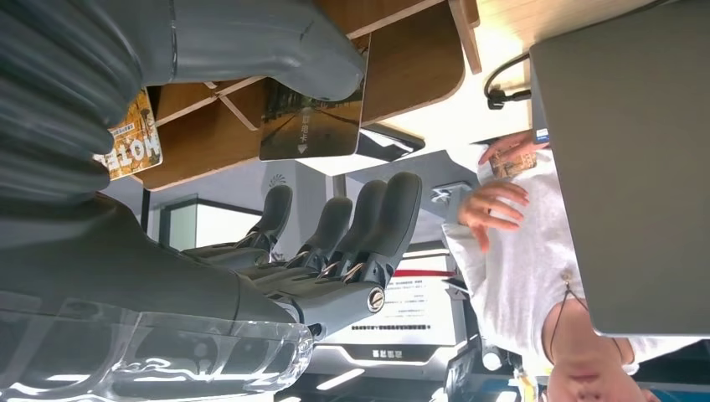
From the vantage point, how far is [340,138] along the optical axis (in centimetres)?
15.1

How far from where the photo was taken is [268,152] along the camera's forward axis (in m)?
0.17
